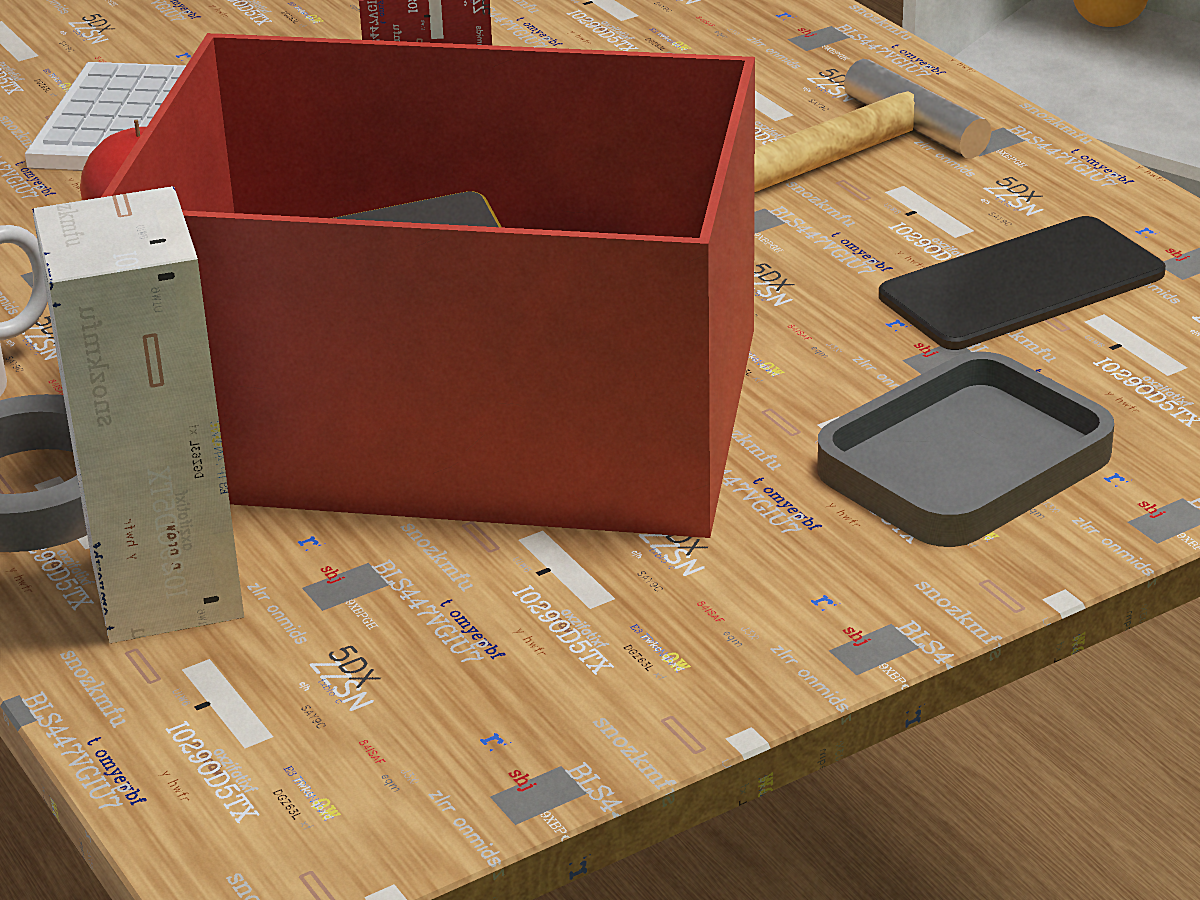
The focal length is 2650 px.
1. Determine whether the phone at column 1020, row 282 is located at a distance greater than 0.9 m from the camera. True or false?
True
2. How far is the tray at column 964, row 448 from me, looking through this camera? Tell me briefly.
The camera is 1.39 m from the tray at column 964, row 448.
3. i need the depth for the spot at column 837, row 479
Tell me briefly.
Maybe 1.36 m.
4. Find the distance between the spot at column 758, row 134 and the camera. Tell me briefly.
The spot at column 758, row 134 sits about 1.70 m away.
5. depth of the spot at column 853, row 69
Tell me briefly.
Around 1.72 m.
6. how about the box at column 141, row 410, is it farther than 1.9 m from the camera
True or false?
False
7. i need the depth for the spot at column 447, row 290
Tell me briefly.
Somewhere near 1.28 m.
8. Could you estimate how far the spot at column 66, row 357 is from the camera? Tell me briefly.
That's 1.19 m.
